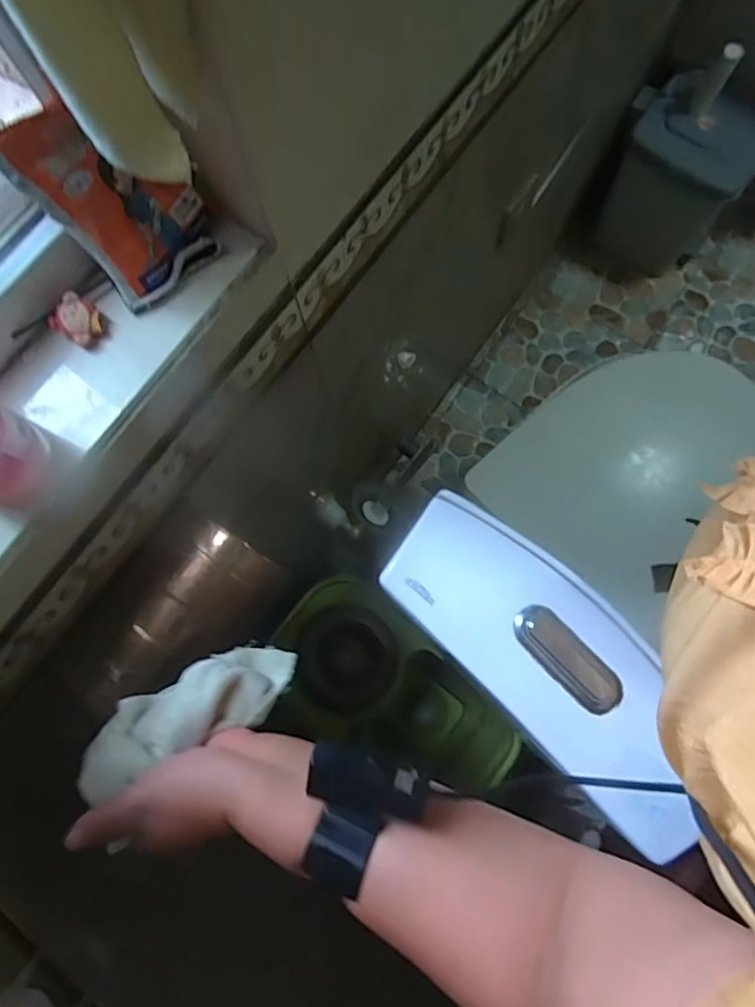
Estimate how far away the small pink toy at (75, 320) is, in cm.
40.7
